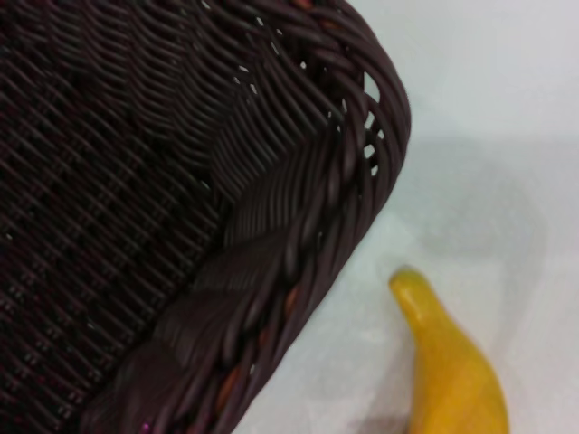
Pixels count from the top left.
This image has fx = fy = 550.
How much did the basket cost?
The photo can't tell me that.

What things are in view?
A dark woven basket and a yellow object that looks like a banana, on a white surface.

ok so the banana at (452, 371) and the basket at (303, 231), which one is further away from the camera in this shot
banana

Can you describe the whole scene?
A dark brown woven basket takes up the left side of the view, and the part of its inside that shows looks empty. To its right, a yellow, banana-like object lies on a plain white surface, partly cut off by the bottom edge of the photo.

